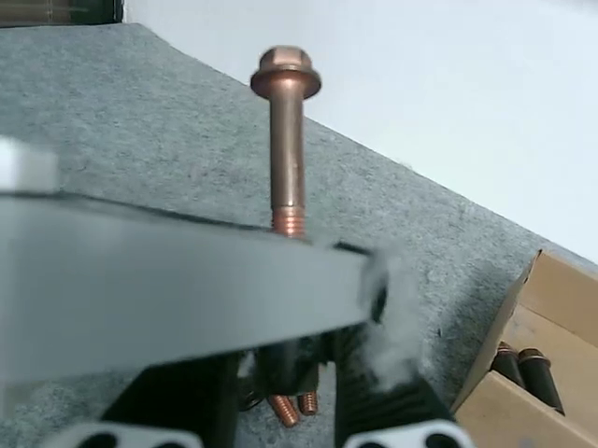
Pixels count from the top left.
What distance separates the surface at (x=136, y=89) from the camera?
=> That's 19.4 in.
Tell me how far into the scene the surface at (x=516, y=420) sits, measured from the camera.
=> 8.0 in, roughly.
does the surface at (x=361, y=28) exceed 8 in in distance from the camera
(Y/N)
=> Y.
